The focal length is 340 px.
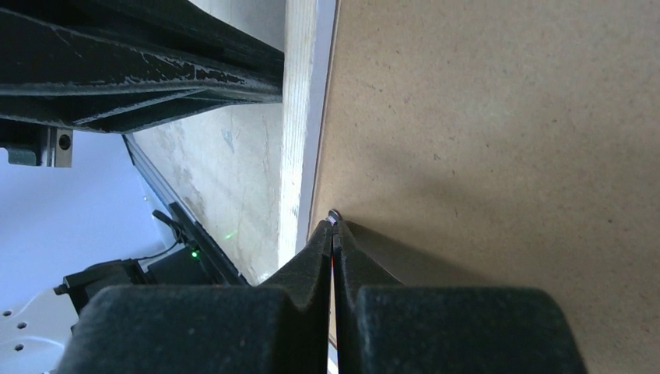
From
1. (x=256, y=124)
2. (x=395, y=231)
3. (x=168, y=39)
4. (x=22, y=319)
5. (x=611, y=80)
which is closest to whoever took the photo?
(x=611, y=80)

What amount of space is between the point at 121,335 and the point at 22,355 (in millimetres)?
367

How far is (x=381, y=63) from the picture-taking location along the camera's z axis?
0.099 metres

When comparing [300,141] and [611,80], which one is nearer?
[611,80]

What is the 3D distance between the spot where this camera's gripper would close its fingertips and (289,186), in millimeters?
27

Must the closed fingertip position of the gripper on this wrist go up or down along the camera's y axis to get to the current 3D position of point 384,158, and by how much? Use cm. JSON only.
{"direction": "up", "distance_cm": 2.7}

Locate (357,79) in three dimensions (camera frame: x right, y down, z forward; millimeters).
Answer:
(7, -36, 109)

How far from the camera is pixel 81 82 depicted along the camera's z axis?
0.086m

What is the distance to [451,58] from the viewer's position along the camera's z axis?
0.271 ft

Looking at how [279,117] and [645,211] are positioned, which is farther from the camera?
[279,117]

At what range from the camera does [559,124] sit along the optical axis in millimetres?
71

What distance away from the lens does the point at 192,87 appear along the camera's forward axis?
109mm

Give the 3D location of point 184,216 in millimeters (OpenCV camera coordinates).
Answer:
(-199, 30, 439)

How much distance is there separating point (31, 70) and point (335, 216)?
0.357ft

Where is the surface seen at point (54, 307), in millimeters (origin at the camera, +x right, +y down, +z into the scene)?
(-260, 105, 307)

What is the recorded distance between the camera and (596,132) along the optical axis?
0.066m

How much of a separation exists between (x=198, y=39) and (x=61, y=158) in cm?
7.8

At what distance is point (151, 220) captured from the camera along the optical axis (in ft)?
2.247

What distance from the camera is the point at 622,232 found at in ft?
0.229

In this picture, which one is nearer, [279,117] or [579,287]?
[579,287]

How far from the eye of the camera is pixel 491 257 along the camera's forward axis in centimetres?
9.7

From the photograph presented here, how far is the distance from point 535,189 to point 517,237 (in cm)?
1.5

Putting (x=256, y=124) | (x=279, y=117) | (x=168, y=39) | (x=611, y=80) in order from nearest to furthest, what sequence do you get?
(x=611, y=80), (x=168, y=39), (x=279, y=117), (x=256, y=124)

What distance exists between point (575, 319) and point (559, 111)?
5.3 cm

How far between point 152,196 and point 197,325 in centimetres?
62.4

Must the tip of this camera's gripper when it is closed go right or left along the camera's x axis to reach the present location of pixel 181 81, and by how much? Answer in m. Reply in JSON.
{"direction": "left", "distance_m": 0.046}

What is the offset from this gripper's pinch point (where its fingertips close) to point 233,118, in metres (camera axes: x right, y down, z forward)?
(-0.064, -0.063, 0.066)
